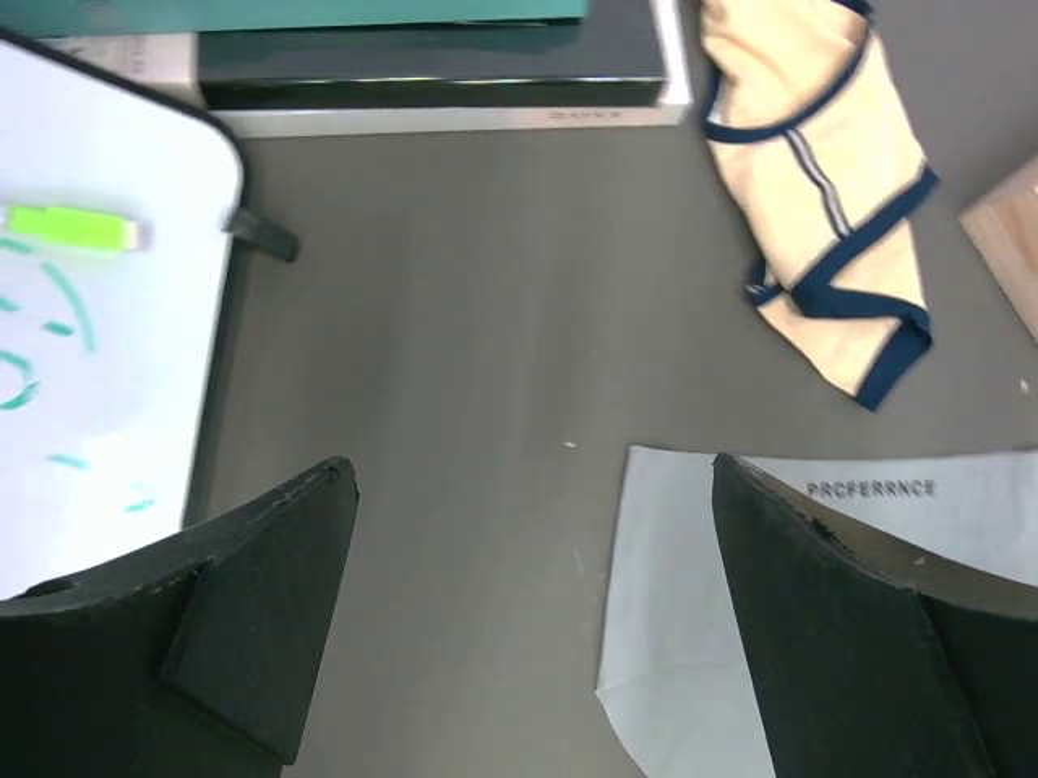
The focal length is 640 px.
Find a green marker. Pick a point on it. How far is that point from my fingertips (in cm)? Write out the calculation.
Where the fingertips would meet: pixel (531, 471), depth ~ 14.9 cm
Green marker: pixel (73, 227), depth ~ 23.2 cm
Ahead = object depth - fingertip depth = 23.2 - 14.9 = 8.3 cm
Right of the fingertips ~ -16.9 cm
Down from the fingertips ~ -7.9 cm
Distance = sqrt(ahead**2 + right**2 + down**2) = sqrt(8.3**2 + (-16.9)**2 + (-7.9)**2) = 20.4 cm
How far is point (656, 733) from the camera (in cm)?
33.1
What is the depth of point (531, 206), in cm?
32.9
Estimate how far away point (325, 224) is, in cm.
31.3
